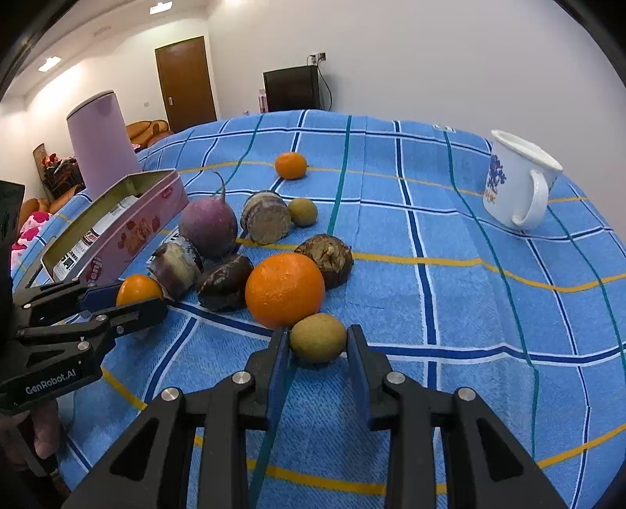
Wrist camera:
the depth at the spot at x=198, y=380? Answer in centimetres. 11.8
Camera distance of the small green-brown fruit at pixel x=317, y=337? Answer in centimetres. 11.0
Nearer to camera: the spot at x=274, y=126, or the spot at x=218, y=365? spot at x=218, y=365
From this vantage point, how far off is the big orange at pixel x=285, y=289? Answer in centimetres. 12.2
Check: the spot at x=314, y=373 nearer than 6cm to camera? no
The spot at x=217, y=98 farther than the spot at x=168, y=165 by? Answer in centimetres. 278.6
How far from the camera would you say the spot at x=261, y=150 is? Answer in centimetres. 33.6
